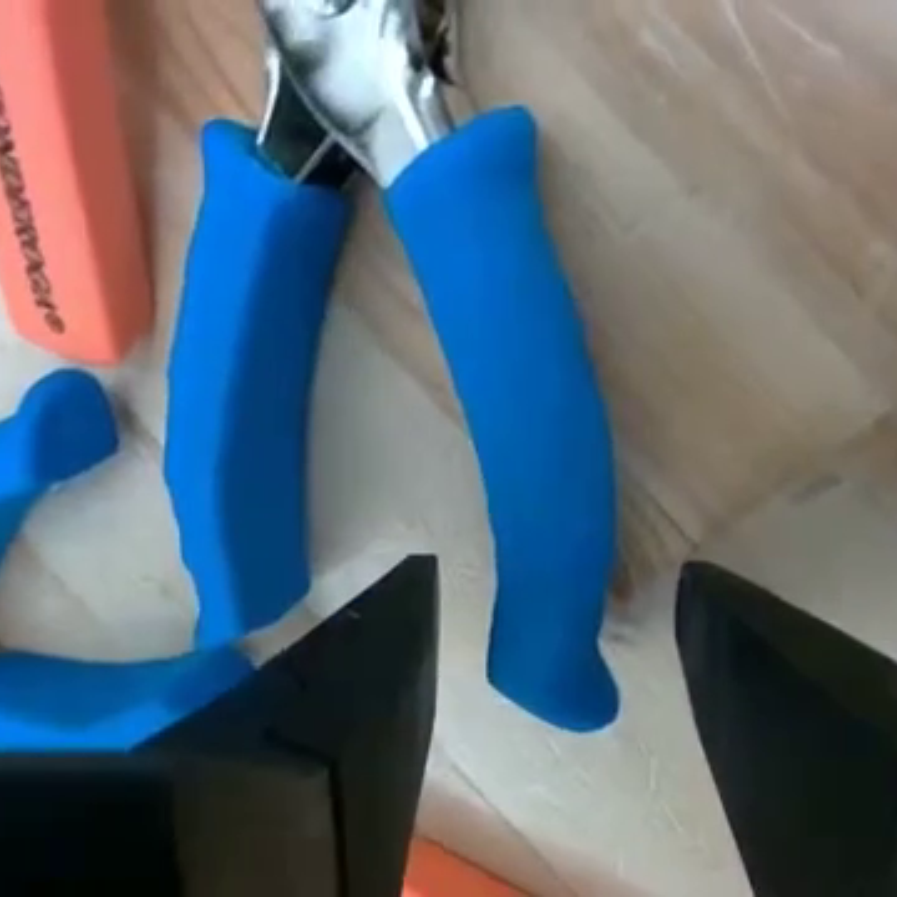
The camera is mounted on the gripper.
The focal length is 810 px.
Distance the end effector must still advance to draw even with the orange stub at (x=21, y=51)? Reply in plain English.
0.4 in along the approach axis.

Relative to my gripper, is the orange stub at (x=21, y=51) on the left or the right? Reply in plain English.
I'm going with left.

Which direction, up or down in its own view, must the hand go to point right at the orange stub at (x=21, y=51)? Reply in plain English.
Should be up.

